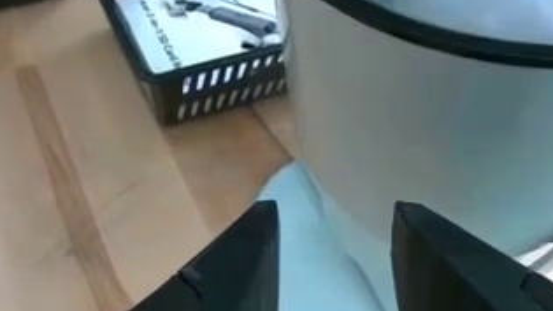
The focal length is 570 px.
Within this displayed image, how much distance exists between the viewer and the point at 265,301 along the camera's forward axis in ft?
0.27

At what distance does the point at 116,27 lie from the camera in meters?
0.26

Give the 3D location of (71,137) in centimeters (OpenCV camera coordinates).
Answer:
(-9.9, -0.9, 27.8)

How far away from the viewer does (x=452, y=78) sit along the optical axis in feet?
0.32

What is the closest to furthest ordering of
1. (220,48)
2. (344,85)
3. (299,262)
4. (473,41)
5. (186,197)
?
(473,41) < (344,85) < (299,262) < (186,197) < (220,48)

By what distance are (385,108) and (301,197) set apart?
5.97 inches

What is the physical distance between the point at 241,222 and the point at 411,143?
0.04 metres

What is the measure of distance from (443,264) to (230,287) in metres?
0.03

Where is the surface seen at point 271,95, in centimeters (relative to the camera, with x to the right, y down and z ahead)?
(-0.3, -3.2, 30.5)

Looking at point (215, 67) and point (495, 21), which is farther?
point (215, 67)

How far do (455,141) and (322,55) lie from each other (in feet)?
0.10

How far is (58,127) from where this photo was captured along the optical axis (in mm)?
280

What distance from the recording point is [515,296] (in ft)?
0.23

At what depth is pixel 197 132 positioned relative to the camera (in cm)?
29.1

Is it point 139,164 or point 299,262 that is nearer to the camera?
point 299,262

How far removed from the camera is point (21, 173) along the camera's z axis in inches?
10.34

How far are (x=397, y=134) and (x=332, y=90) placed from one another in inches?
0.67

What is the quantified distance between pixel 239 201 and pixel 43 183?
0.09 metres

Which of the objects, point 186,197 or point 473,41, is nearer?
point 473,41

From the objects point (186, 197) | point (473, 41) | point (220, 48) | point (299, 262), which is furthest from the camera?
point (220, 48)

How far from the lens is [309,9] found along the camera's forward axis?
10.9 cm

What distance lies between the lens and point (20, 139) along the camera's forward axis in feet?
0.90

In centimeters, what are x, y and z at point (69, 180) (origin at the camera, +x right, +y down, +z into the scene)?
(-9.4, 1.1, 26.4)
